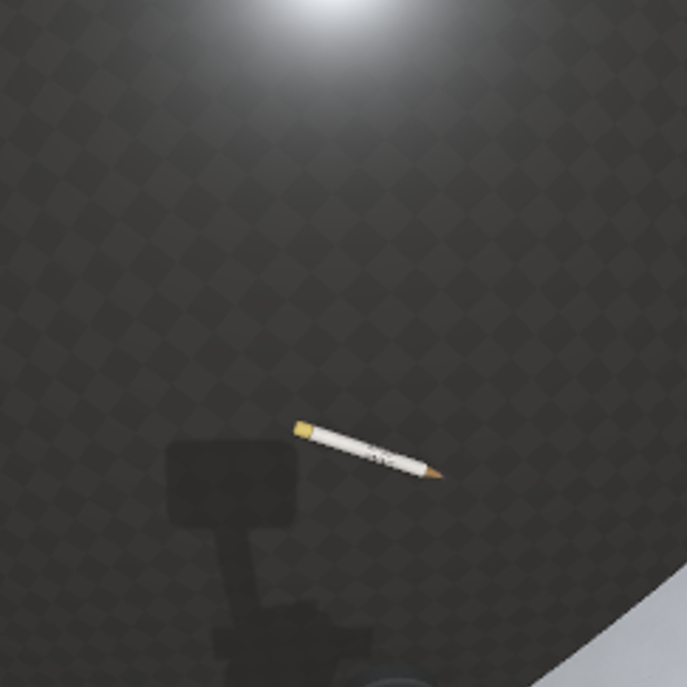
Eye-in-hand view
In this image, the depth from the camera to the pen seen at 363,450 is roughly 40 centimetres.
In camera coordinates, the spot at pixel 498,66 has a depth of 34 centimetres.
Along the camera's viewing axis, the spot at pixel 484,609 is 47 centimetres out.
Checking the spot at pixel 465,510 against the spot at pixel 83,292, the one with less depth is the spot at pixel 83,292.
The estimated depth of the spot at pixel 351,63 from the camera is 33 centimetres.
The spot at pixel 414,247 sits 37 centimetres from the camera.
